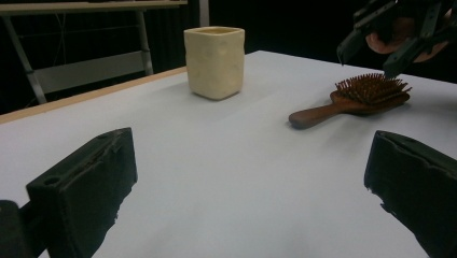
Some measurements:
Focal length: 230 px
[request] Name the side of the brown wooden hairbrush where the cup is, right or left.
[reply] left
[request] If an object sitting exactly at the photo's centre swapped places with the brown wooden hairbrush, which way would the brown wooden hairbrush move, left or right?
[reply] left
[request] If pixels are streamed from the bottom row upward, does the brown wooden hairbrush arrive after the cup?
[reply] no
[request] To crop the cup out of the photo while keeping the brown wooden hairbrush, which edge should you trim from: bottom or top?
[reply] top
